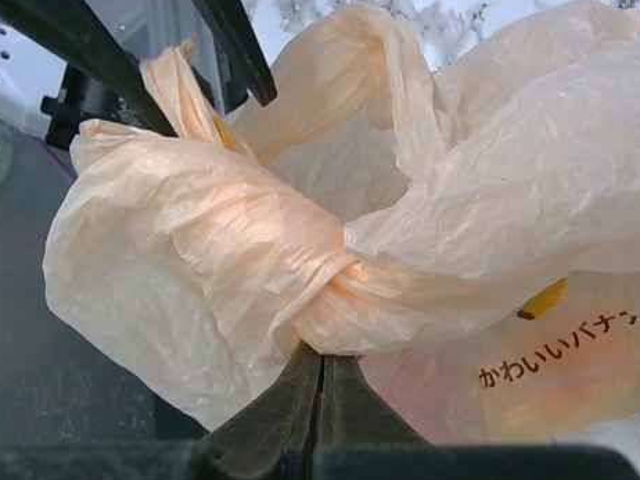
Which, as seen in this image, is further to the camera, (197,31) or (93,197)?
(197,31)

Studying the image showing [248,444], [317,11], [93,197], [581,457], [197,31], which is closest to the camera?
[581,457]

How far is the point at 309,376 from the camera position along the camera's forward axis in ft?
0.363

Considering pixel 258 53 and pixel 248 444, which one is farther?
pixel 258 53

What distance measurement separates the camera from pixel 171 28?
2.126 feet

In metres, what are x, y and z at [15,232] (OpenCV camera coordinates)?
(-0.385, -0.009, 0.709)

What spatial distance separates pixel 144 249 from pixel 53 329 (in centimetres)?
52.9

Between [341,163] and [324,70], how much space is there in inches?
1.30

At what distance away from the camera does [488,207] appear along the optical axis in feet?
0.351

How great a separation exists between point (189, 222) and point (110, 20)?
686mm

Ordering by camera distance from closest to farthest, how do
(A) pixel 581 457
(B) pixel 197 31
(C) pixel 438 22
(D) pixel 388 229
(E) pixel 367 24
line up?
(A) pixel 581 457
(D) pixel 388 229
(E) pixel 367 24
(C) pixel 438 22
(B) pixel 197 31

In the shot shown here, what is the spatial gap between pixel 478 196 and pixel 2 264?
0.739 meters

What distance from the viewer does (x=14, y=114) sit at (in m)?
0.408

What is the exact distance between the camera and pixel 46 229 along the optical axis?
668 millimetres

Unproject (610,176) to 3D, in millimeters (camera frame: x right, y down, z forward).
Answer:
(56, -12, 102)

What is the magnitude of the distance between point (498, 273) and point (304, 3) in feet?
1.579

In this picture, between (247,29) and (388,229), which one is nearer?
(388,229)

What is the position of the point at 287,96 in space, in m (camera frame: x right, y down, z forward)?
(-0.011, -0.051, 0.198)

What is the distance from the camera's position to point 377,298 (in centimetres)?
11.6

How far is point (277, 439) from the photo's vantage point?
7.9 cm

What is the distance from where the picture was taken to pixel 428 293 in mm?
113

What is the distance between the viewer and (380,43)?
184 mm

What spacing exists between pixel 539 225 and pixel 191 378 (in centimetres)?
11.2
